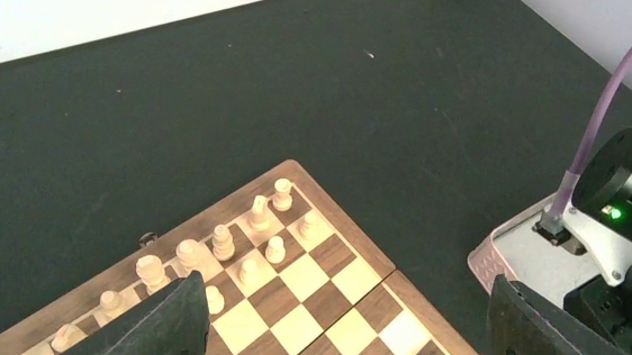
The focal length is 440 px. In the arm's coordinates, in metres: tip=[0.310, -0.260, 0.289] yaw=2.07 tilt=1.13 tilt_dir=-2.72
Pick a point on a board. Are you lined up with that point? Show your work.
Board: at (324, 322)
Going straight down, the gripper lands: below the picture
Error right in the picture ≈ 0.022 m
Error up in the picture ≈ 0.076 m
Picture right, in the arm's axes = (cos(yaw), sin(yaw)) = (cos(2.07), sin(2.07)) = (-0.479, 0.878)
Picture up, in the arm's axes = (-sin(yaw), cos(yaw)) = (-0.878, -0.479)
Move = error right * picture right + error up * picture up = 0.022 * (-0.479, 0.878) + 0.076 * (-0.878, -0.479) = (-0.077, -0.017) m
New position = tip + move = (0.310, -0.260) + (-0.077, -0.017) = (0.233, -0.277) m
Distance to move = sqrt((-0.077)^2 + (-0.017)^2) = 0.079 m
Lined up (within 0.02 m)? 0.079 >= 0.02, so no
